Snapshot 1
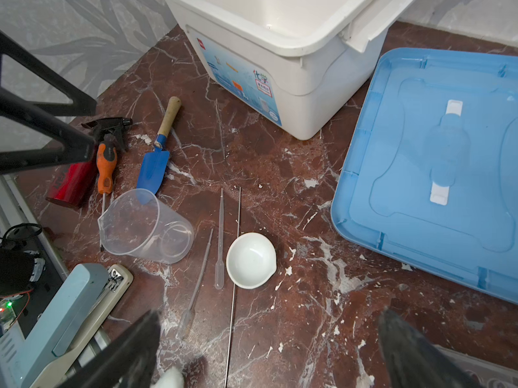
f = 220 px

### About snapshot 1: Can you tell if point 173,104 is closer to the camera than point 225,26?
No.

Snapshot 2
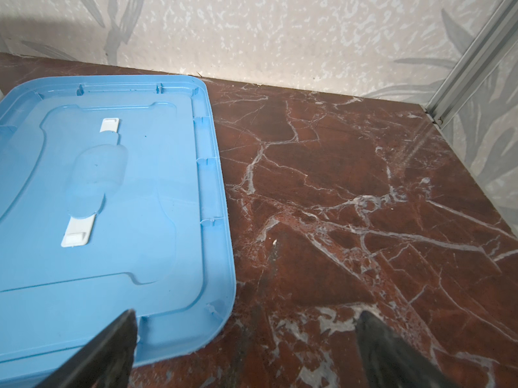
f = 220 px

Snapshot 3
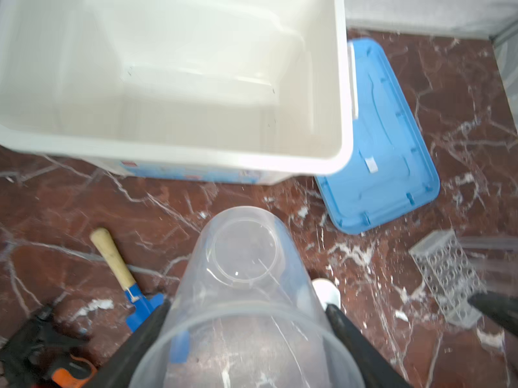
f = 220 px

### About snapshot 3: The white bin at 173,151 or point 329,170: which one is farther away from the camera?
Point 329,170.

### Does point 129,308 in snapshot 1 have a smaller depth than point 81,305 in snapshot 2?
No.

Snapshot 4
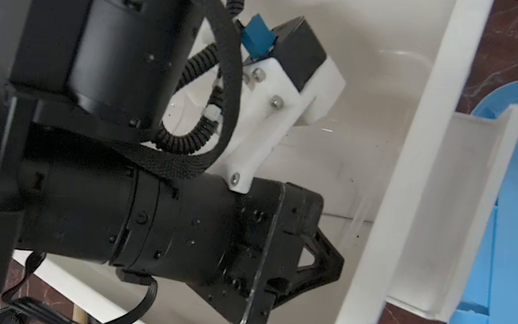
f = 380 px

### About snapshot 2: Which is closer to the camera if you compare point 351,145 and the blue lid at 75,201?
The blue lid at 75,201.

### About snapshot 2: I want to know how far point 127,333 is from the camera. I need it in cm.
8.2 centimeters.

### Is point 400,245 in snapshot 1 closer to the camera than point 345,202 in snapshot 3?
Yes.

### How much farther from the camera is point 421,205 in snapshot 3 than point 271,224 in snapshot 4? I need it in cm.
25.7 centimeters.

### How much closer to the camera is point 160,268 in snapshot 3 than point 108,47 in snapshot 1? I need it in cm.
24.4 centimeters.

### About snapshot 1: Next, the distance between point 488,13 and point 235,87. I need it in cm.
45.1 centimeters.

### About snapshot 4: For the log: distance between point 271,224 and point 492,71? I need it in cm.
28.1 centimeters.

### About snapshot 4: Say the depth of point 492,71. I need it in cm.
36.9 centimeters.

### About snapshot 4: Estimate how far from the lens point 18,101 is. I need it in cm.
10.0 centimeters.

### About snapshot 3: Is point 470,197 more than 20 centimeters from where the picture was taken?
Yes.

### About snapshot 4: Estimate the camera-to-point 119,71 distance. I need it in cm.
11.9 centimeters.

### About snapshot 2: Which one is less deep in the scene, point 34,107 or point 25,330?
Point 25,330.

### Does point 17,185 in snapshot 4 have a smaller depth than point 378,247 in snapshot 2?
Yes.

